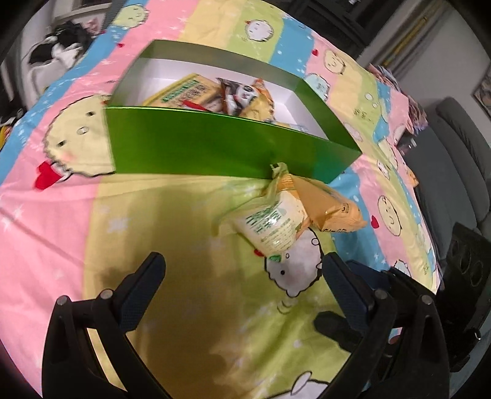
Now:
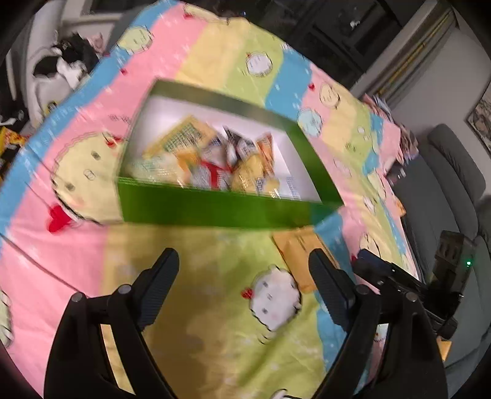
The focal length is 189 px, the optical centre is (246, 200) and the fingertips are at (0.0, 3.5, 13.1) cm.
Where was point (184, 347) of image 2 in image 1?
[187, 316]
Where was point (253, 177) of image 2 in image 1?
[260, 117]
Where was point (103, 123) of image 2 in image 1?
[100, 87]
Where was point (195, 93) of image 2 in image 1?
[195, 51]
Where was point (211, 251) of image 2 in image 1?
[215, 197]
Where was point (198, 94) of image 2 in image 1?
[198, 53]
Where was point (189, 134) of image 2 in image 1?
[191, 86]
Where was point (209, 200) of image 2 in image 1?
[211, 128]
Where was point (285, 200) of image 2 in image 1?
[297, 131]
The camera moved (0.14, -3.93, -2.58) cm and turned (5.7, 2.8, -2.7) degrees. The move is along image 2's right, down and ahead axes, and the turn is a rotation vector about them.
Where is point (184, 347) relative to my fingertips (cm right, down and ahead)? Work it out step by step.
Same point in image 1: (187, 316)
Lens distortion: too large to triangulate
Estimated depth ≈ 12.1 cm
Right of the camera ≈ -5.4 cm
Down from the camera ≈ 12.8 cm
Offset = (right, down, depth) - fingertips = (-5.4, 12.8, 12.1) - (0.0, 3.5, 13.1) = (-5.4, 9.3, -1.0) cm
Between the fingers? no
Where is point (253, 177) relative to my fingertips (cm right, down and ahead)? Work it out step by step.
Same point in image 1: (260, 117)
Lens distortion: too large to triangulate
Estimated depth ≈ 21.5 cm
Right of the camera = (x - centre x) · depth / focal length = (253 - 246) · 21.5 / 189 = 0.8 cm
Down from the camera = (y - centre y) · depth / focal length = (177 - 200) · 21.5 / 189 = -2.6 cm
Offset = (right, down, depth) - fingertips = (0.8, -2.6, 21.5) - (0.0, 3.5, 13.1) = (0.8, -6.1, 8.4) cm
Between the fingers? no
